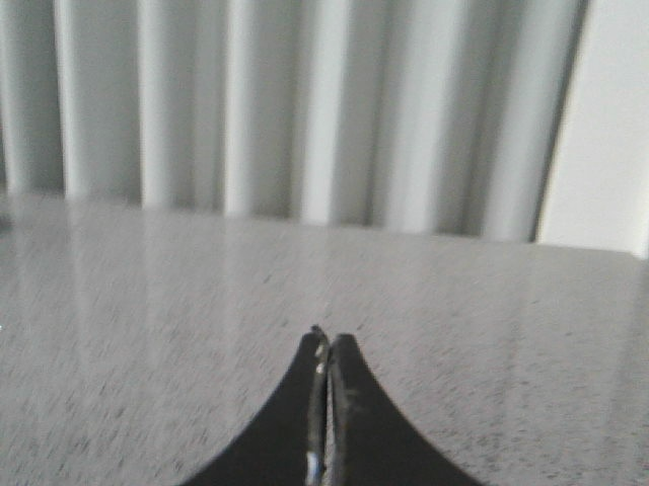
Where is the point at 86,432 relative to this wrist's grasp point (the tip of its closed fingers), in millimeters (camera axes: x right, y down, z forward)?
(-129, 75, 149)

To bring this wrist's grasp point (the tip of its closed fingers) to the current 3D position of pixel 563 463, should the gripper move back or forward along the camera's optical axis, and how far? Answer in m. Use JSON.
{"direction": "forward", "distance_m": 0.147}

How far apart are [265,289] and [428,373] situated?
0.581 ft

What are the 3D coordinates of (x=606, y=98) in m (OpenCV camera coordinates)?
(0.323, -0.155, 0.581)

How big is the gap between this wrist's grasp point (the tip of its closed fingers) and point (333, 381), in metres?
0.027

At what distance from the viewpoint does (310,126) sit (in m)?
0.670

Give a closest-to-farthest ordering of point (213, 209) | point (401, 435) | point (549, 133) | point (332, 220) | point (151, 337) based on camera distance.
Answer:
point (401, 435)
point (151, 337)
point (549, 133)
point (332, 220)
point (213, 209)

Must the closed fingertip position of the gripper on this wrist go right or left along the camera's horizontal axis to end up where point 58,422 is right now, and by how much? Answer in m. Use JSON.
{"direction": "left", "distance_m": 0.148}

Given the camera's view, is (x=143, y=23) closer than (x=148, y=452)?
No

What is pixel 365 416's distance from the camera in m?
0.079

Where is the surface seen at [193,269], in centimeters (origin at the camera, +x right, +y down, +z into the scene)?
(-13.3, 3.7, 48.9)

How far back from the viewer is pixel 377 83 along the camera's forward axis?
65.6 cm

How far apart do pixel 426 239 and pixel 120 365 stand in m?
0.415

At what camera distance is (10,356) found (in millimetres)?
328

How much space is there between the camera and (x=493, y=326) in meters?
0.410

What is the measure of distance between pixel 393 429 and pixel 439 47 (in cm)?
60.4

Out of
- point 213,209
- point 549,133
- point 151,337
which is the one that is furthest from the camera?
point 213,209

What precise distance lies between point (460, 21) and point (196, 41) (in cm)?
34.5

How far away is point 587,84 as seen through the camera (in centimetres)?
58.3

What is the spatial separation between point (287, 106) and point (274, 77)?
0.043 meters

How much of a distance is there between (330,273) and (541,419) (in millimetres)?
248

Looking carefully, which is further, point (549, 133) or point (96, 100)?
point (96, 100)

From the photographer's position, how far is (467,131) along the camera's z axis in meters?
0.649

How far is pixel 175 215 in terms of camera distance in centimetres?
67.1

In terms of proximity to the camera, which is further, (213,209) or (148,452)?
(213,209)

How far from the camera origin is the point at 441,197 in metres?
0.666

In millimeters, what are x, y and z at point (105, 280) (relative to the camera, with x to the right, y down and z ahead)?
(-201, 44, 452)
